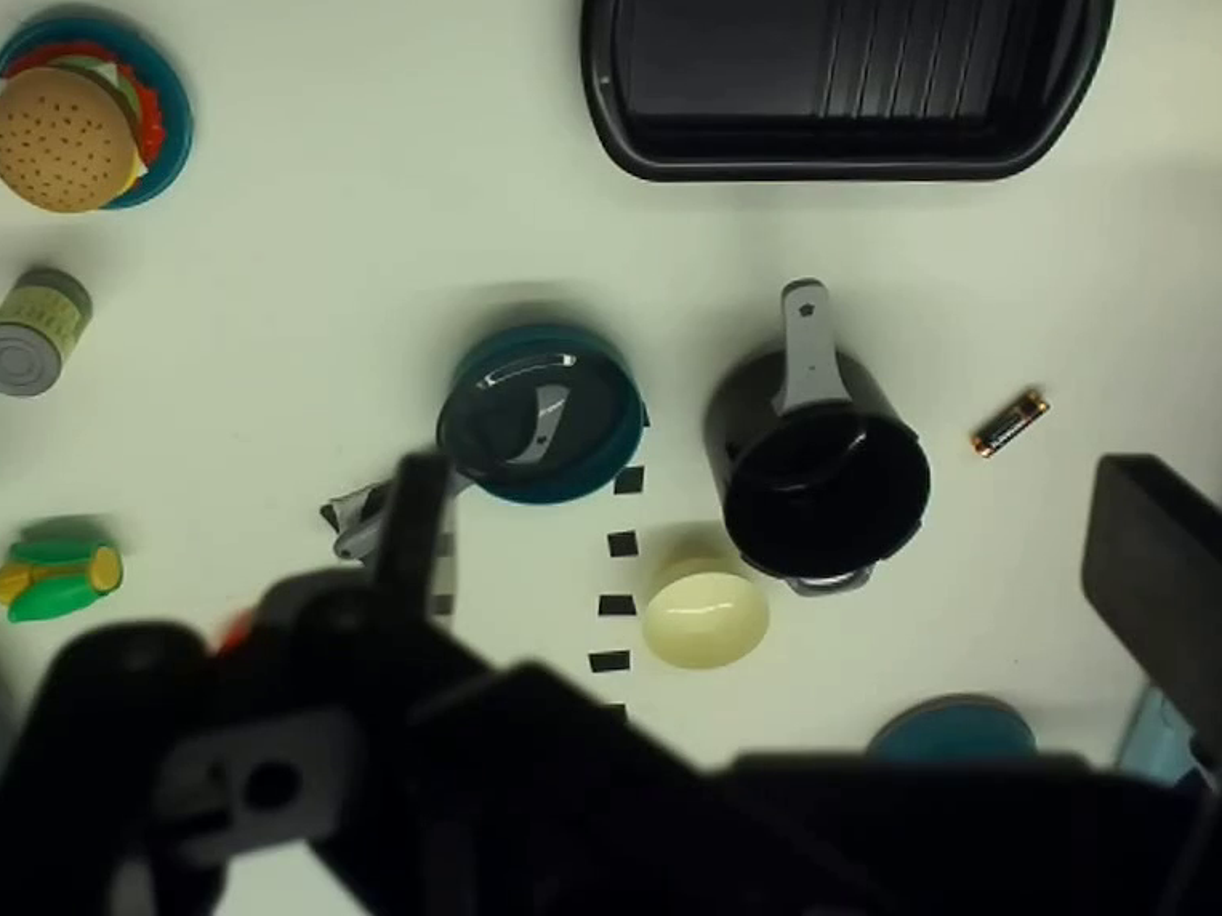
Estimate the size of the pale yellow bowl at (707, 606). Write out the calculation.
True size ~ 7.9 cm
Edge pixels: (644, 614), (767, 614)
Apparent size = 767 - 644 = 123 px
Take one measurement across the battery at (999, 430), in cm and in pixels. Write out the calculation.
True size ~ 5.0 cm
Edge pixels: (976, 450), (1042, 396)
Apparent size = sqrt((1042 - 976)**2 + (450 - 396)**2) = 85 px
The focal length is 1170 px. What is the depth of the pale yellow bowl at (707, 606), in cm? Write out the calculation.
Distance from the camera = focal length * true size / apparent size = 1170 * 7.9 / 123 = 75.1 cm
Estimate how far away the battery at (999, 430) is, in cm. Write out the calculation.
Distance from the camera = focal length * true size / apparent size = 1170 * 5.0 / 85 = 68.8 cm
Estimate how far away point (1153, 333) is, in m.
0.694
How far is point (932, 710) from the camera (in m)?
0.853
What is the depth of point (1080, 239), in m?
0.660
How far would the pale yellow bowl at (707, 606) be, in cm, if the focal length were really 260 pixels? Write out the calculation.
Distance from the camera = focal length * true size / apparent size = 260 * 7.9 / 123 = 16.7 cm
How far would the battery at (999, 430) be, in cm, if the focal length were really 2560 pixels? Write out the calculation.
Distance from the camera = focal length * true size / apparent size = 2560 * 5.0 / 85 = 150.6 cm
